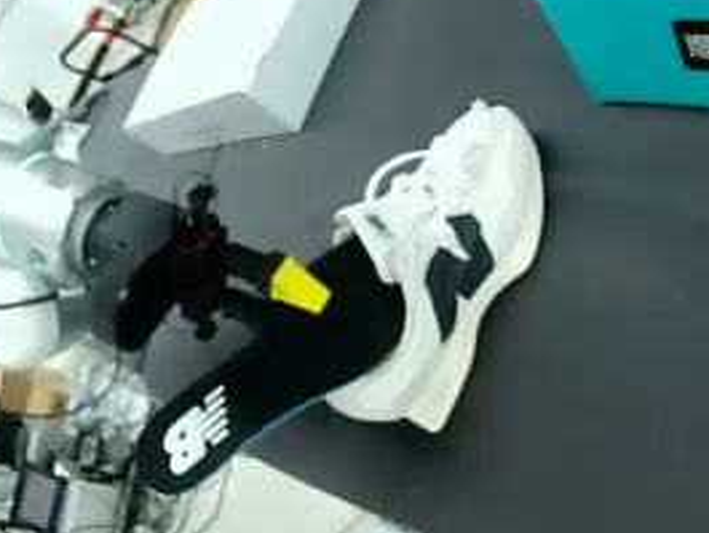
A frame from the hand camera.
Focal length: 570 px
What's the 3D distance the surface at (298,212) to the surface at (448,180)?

26.1 centimetres

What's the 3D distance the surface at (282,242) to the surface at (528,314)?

33.0 centimetres

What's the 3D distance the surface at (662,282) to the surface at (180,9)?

282.8 centimetres

